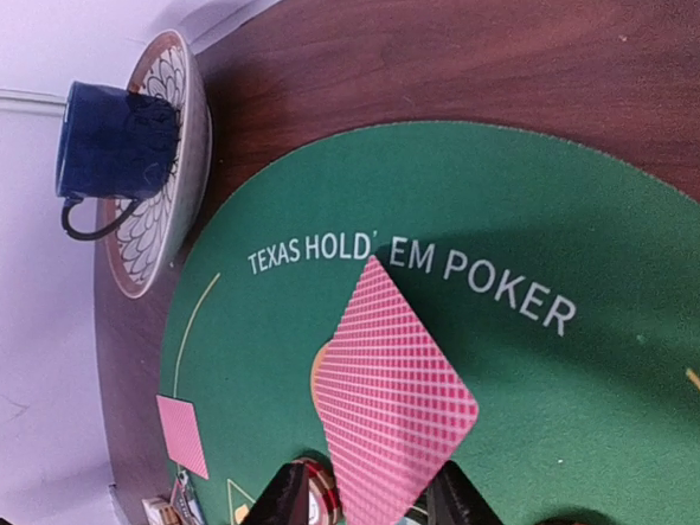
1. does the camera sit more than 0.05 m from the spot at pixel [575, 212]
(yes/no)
yes
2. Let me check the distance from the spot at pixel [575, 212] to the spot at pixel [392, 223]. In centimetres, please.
Roughly 6.7 cm.
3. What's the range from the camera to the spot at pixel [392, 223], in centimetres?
That's 14.9 cm.
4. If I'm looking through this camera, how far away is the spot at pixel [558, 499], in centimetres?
Roughly 10.2 cm.
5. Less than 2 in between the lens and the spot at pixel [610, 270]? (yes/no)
no
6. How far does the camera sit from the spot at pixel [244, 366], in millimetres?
223 mm.
